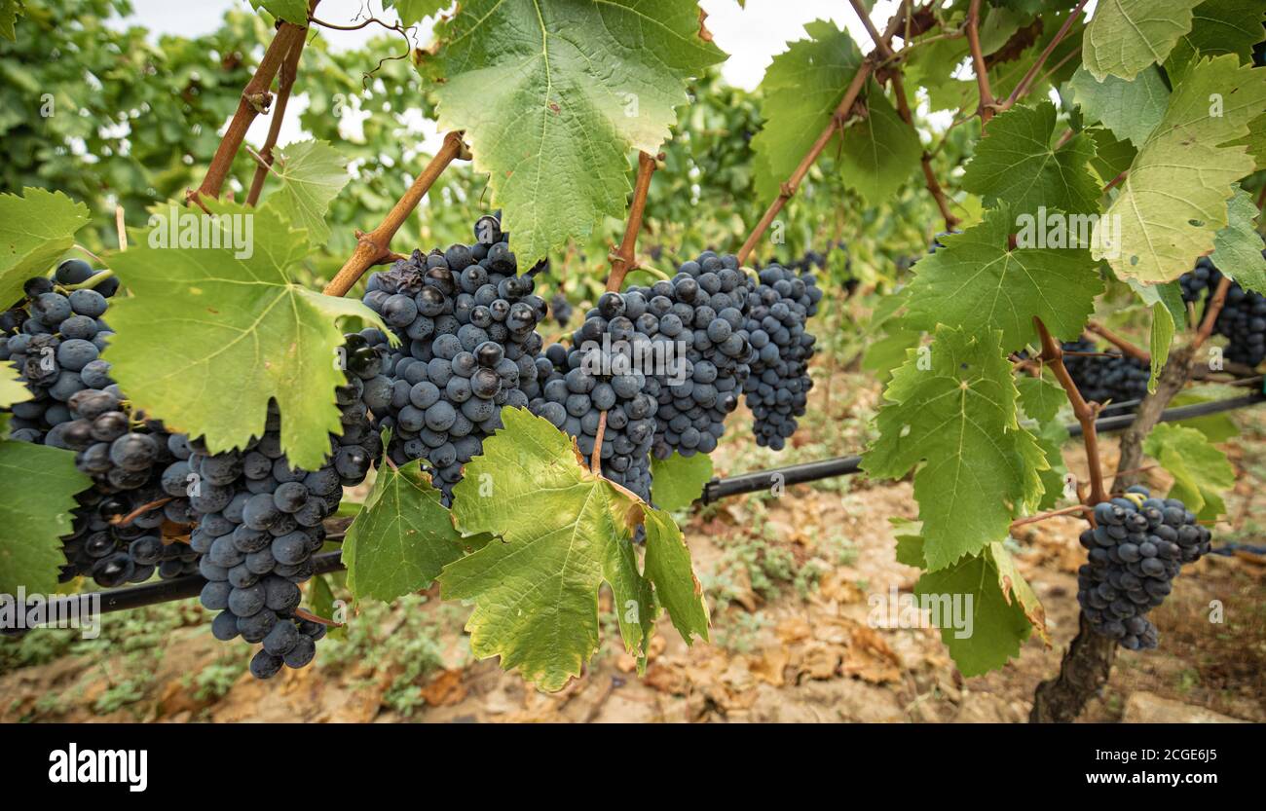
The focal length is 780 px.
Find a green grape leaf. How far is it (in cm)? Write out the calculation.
Pixel: (229, 333)
Opposite edges: (138, 232), (328, 452)
Apparent span = sqrt((328 - 138)**2 + (452 - 232)**2) = 291 px
Real span ~ 12.3 cm
Distance = focal length * real span / apparent span = 780 * 12.3 / 291 = 33.0 cm
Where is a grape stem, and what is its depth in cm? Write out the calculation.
Pixel: (1079, 410)
Opposite edges: (1036, 316), (1106, 497)
Apparent span = sqrt((1106 - 1036)**2 + (497 - 316)**2) = 194 px
Real span ~ 14.6 cm
Distance = focal length * real span / apparent span = 780 * 14.6 / 194 = 58.7 cm
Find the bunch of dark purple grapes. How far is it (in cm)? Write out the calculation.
Pixel: (454, 350)
Opposite edges: (446, 501), (484, 218)
Apparent span = sqrt((484 - 446)**2 + (501 - 218)**2) = 286 px
Real span ~ 14.2 cm
Distance = focal length * real span / apparent span = 780 * 14.2 / 286 = 38.7 cm
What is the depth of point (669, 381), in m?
0.476
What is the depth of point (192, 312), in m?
0.329
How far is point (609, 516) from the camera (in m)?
0.422
